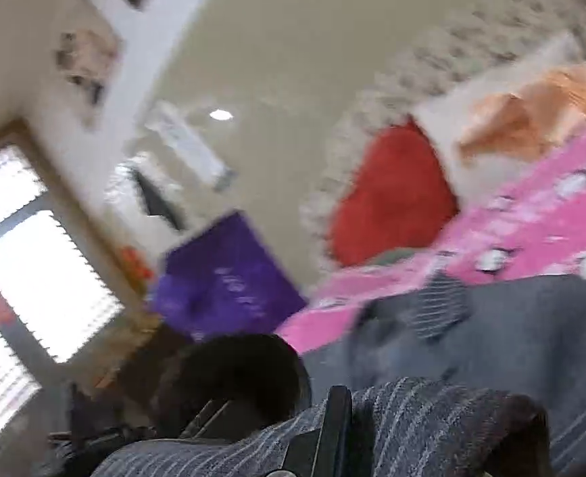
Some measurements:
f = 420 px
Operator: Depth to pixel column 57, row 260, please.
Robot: about 2.54 m
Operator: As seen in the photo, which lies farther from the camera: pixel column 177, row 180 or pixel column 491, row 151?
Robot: pixel column 177, row 180
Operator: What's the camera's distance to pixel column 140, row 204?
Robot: about 2.36 m
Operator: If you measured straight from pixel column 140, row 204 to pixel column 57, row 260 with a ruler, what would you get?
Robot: about 0.81 m
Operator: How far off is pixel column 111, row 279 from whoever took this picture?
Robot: about 2.69 m
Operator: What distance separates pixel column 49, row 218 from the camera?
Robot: about 2.62 m
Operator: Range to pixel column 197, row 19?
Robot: about 1.55 m
